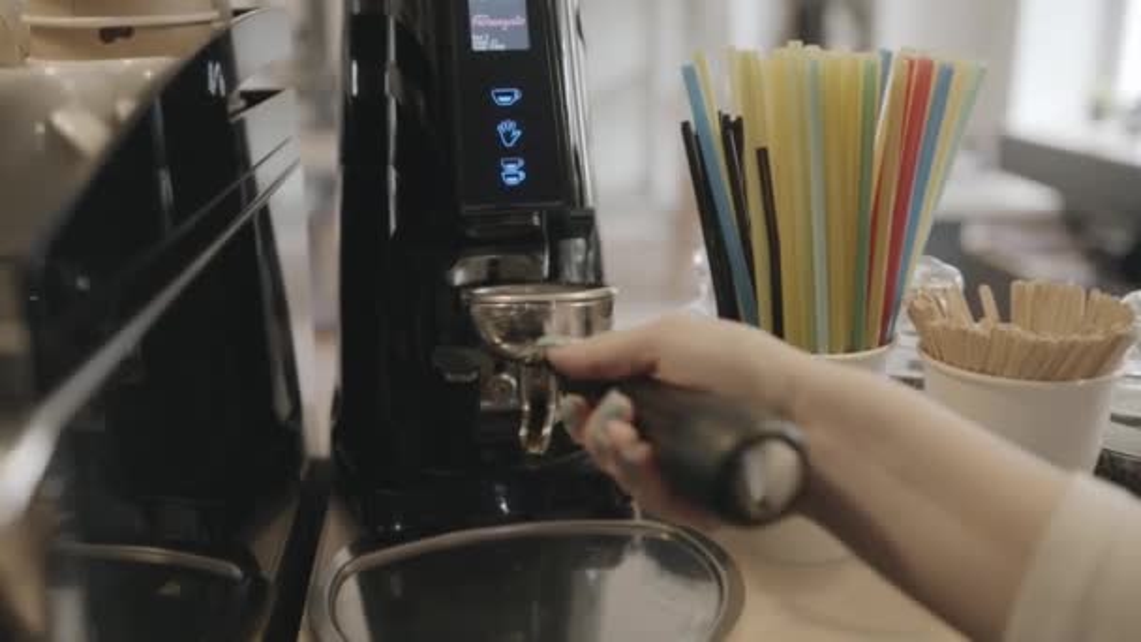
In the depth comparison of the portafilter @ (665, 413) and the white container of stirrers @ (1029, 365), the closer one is the portafilter.
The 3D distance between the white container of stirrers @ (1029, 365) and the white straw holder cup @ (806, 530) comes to 12 cm.
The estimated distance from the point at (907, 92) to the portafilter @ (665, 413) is 25 cm.
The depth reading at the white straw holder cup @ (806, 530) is 73 cm.
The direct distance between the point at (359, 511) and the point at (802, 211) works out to 25 cm.
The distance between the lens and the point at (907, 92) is 73 cm.
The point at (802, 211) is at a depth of 72 cm.
